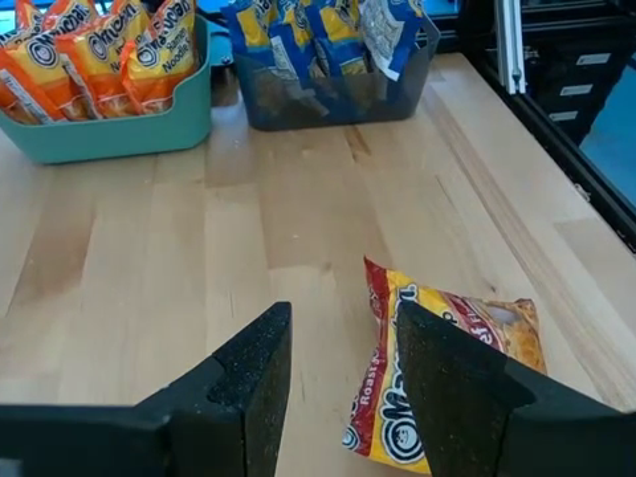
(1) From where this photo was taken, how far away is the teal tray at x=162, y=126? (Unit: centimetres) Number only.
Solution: 38.5
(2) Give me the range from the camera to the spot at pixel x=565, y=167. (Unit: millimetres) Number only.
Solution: 416
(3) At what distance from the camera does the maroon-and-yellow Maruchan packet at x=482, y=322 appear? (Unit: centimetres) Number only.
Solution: 24.8
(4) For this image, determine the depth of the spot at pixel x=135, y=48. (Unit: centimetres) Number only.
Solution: 35.9
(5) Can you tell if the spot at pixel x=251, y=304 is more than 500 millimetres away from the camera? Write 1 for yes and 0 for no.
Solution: 0
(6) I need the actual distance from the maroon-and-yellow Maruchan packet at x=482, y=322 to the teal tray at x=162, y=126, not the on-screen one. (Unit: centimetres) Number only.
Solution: 31.1
